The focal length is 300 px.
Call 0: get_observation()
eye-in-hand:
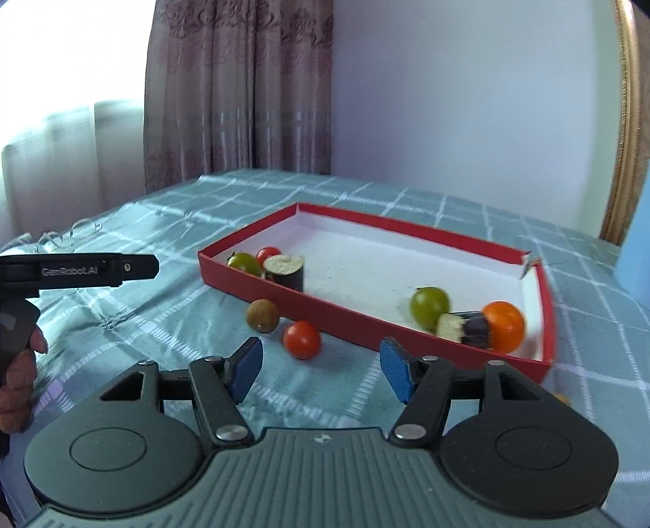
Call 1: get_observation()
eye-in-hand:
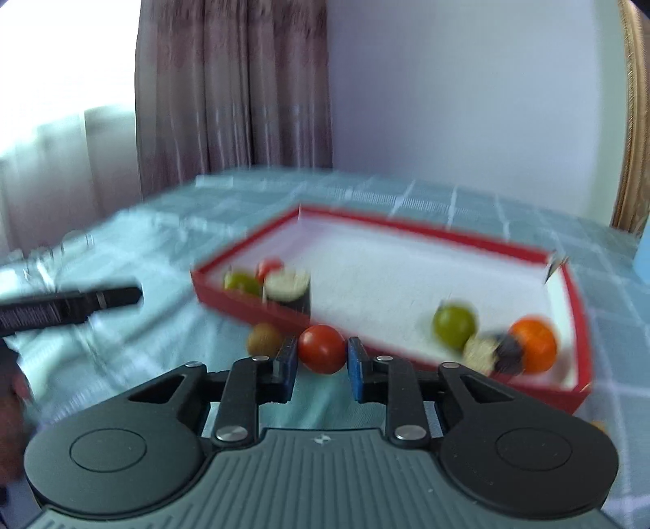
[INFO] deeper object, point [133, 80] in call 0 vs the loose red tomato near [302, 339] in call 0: point [133, 80] in call 0
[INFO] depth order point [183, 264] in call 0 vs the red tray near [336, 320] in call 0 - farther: point [183, 264] in call 0
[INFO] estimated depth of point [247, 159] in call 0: 1059 mm
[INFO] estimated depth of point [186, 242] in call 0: 373 mm
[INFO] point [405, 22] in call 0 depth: 889 mm
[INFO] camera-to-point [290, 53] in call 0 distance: 1049 mm
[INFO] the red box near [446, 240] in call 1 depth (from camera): 313 mm
